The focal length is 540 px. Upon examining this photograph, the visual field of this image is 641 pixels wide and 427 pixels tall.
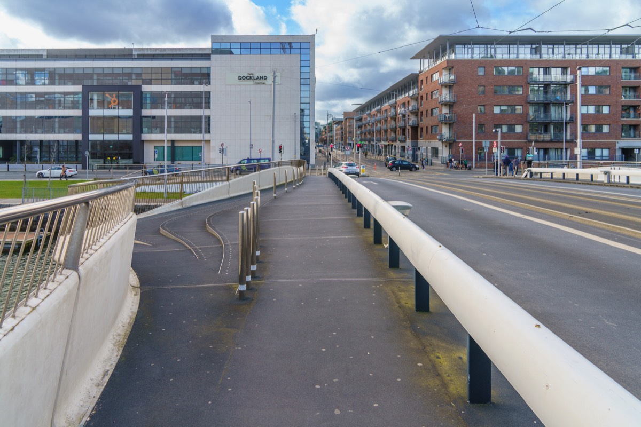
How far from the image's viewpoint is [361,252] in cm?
824

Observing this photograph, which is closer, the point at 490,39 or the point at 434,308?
the point at 434,308

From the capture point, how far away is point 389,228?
6.75 metres

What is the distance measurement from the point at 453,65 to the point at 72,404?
79.2 meters

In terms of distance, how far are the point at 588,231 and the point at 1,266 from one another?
9009mm

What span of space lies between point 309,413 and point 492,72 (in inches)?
3163

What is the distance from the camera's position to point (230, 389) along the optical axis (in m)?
3.81

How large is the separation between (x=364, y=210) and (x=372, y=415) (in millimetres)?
7520

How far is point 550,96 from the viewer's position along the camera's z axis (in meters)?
76.8

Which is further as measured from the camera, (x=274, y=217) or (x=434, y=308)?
(x=274, y=217)

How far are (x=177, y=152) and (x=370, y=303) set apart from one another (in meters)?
73.8

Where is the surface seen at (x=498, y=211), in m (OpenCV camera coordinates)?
(4.21, -0.06, 12.73)

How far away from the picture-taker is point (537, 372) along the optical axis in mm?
2344

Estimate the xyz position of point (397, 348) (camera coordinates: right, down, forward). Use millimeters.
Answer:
(633, 1118, 4445)

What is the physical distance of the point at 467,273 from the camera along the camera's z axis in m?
3.60

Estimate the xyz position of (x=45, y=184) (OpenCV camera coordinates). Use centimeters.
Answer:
(-2038, -211, 3984)

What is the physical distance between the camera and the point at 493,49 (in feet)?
253

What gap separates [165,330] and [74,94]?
79.5 metres

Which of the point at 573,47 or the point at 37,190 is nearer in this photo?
the point at 37,190

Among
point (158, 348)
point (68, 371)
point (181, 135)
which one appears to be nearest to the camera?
point (68, 371)

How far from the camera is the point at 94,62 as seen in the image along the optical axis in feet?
249

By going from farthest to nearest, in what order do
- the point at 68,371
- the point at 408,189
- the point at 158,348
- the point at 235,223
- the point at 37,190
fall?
the point at 37,190
the point at 408,189
the point at 235,223
the point at 158,348
the point at 68,371

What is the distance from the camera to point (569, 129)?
7825cm
